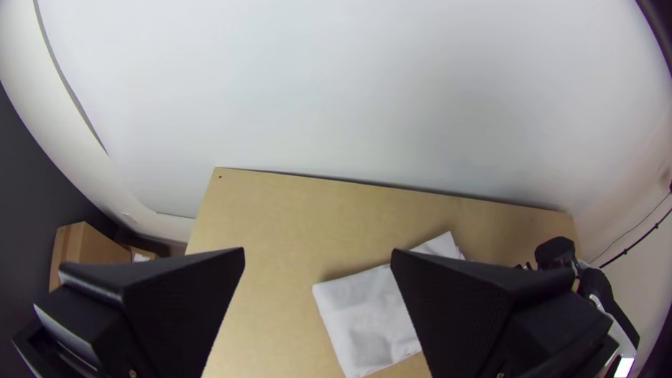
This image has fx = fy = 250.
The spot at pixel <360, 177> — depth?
0.580 m
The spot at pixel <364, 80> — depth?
0.365 m
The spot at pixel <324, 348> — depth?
0.369 m
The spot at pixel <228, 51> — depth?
0.314 m
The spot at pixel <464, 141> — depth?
0.465 m
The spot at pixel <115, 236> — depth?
1.055 m
